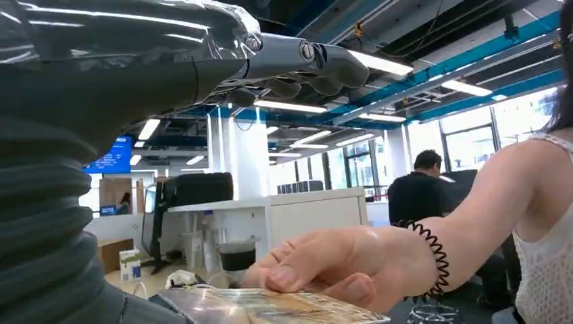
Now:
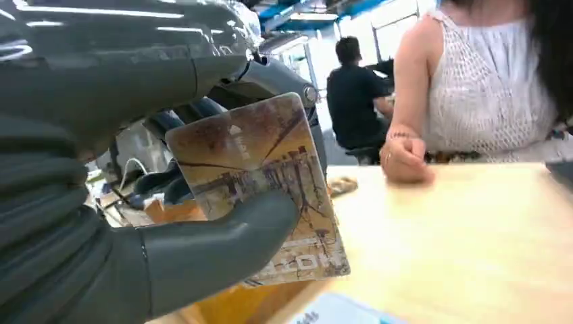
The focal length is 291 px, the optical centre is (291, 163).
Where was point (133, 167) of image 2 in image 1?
[174, 247]
